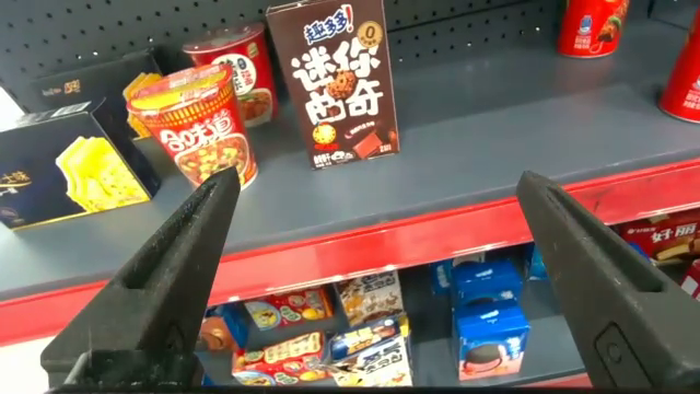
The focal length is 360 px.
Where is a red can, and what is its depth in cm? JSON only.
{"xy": [594, 16], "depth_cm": 41.2}
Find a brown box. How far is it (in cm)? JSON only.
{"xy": [329, 32], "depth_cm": 27.7}
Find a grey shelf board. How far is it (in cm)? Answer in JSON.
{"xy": [509, 111], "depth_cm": 38.5}
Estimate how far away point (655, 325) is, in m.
0.067
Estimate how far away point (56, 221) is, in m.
0.373
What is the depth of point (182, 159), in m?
0.314
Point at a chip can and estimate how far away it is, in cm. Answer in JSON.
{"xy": [186, 108], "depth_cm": 28.2}
